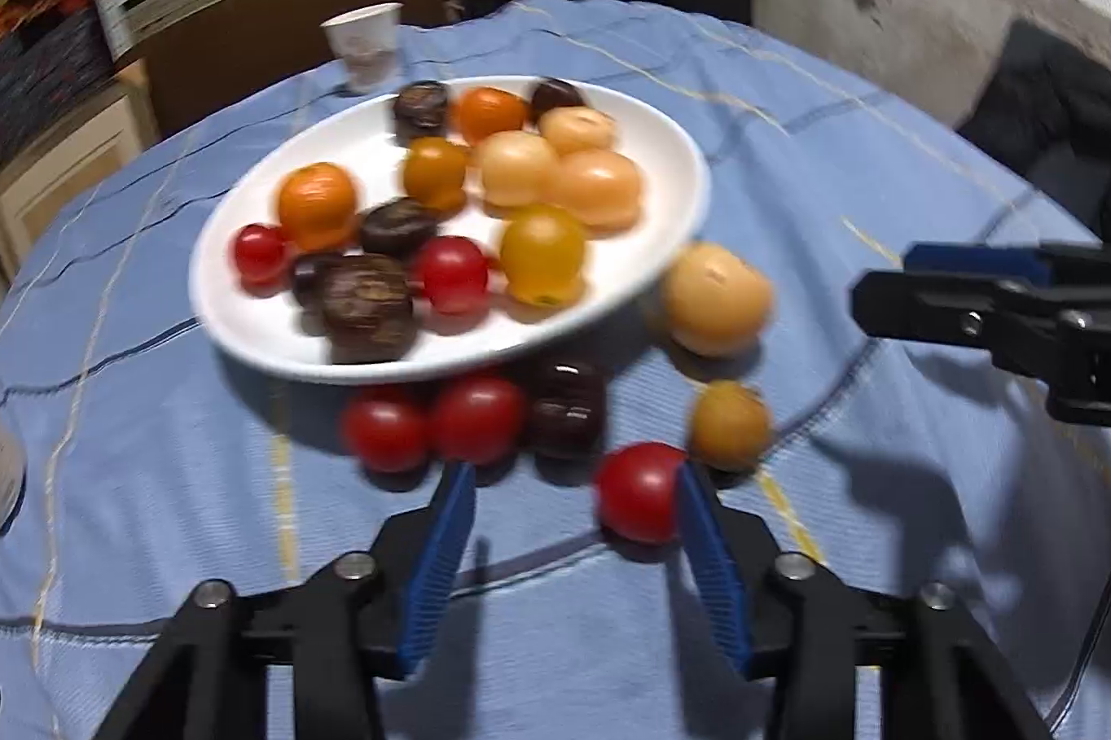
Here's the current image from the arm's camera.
Operator: From the camera's viewpoint, on which side of the small yellow fruit at (731, 426) is the paper cup located: right or left?
Robot: left
Operator: Project the centers of the paper cup and the dark fruit at (568, 406) onto the image's horizontal axis. Which end of the resulting interval, left or right, comes from the dark fruit at (568, 406)?
Robot: right
Operator: In a depth image where larger numbers mean farther from the camera, which would have the smaller value, the pale round fruit at (715, 300) or the paper cup?
Robot: the pale round fruit
Operator: Is it false that the small yellow fruit at (731, 426) sits left of the photo's centre?
Robot: yes
Operator: Someone ordered these by distance from the lens, farthest first: the pale round fruit at (715, 300), then the paper cup. Is that wrong or correct?
Robot: wrong
